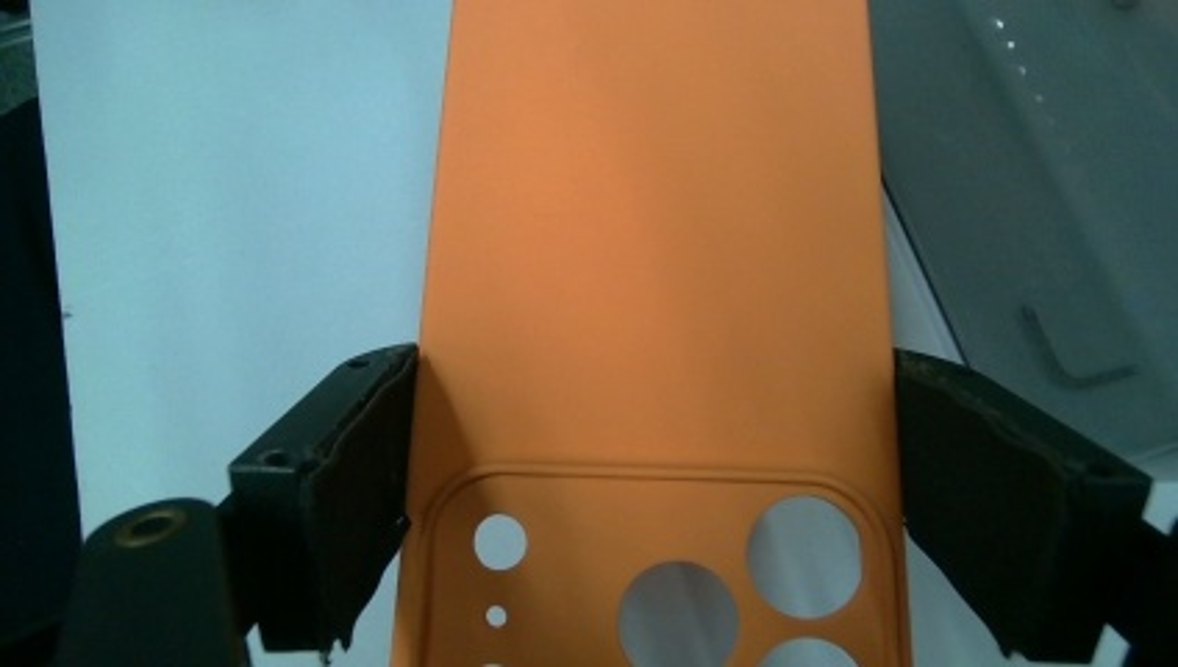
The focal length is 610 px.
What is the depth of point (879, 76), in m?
0.16
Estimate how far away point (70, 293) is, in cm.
16.4
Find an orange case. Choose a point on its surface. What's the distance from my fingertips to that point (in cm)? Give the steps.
Where the fingertips would meet: pixel (635, 368), depth ≈ 11.2 cm
Orange case: pixel (657, 376), depth ≈ 9.3 cm
Ahead = object depth - fingertip depth = 9.3 - 11.2 = -1.9 cm
Right of the fingertips ≈ 0.2 cm
Down from the fingertips ≈ 0.0 cm
Distance = √(ahead² + right² + down²) = √((-1.9)² + 0.2² + 0.0²) = 1.9 cm
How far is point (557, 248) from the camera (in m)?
0.10
